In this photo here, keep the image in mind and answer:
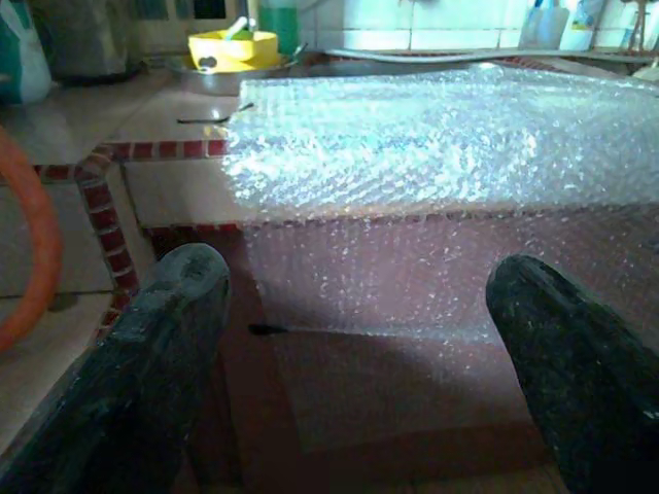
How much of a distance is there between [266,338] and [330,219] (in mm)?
210

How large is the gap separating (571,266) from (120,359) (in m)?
0.448

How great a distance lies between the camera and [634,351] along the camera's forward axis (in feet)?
0.205

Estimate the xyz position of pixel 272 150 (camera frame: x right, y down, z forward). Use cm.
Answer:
(-4.8, -7.6, 33.2)

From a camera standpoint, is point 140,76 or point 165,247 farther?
point 140,76

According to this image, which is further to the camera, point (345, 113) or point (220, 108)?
point (220, 108)

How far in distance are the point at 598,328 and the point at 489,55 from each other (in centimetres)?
85.9

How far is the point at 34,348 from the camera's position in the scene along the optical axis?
299mm

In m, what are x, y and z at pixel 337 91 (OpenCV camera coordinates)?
(0.005, -0.161, 0.430)

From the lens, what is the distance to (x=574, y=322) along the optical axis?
7.0 centimetres

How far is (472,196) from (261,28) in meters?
0.478

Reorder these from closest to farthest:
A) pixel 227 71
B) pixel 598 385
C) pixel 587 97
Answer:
pixel 598 385
pixel 587 97
pixel 227 71

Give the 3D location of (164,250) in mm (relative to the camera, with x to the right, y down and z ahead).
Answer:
(-168, 5, 414)

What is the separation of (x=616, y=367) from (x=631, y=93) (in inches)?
18.91

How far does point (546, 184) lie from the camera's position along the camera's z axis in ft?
1.170

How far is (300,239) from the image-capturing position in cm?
38.5

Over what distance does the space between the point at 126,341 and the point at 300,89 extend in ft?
1.372

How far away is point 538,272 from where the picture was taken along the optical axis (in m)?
0.088

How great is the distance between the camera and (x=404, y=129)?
343mm

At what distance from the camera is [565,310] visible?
0.074 meters

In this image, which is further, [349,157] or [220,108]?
[220,108]

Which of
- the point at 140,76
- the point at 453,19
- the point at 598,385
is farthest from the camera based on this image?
the point at 453,19

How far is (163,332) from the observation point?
0.067 metres
